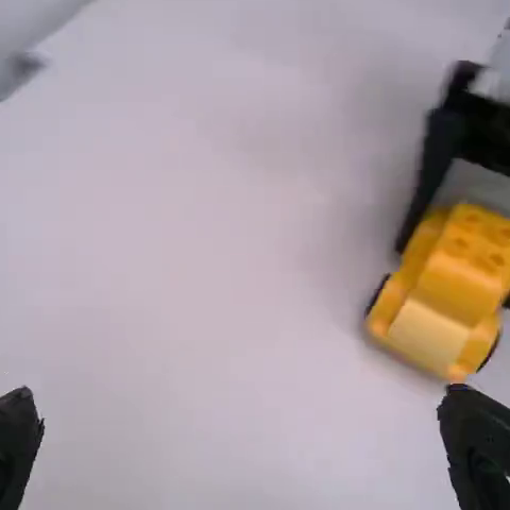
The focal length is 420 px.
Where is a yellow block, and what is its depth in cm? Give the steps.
Location: (434, 313)
Opposite edges: (412, 363), (494, 214)
Apparent size = √((494 − 412)² + (363 − 214)²) = 170 px
Actual size ≈ 8.5 cm
Depth = focal length × actual size / apparent size = 420 × 8.5 / 170 = 21.0 cm
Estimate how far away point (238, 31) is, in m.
0.384
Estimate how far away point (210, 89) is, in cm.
34.0
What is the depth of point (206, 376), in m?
0.221
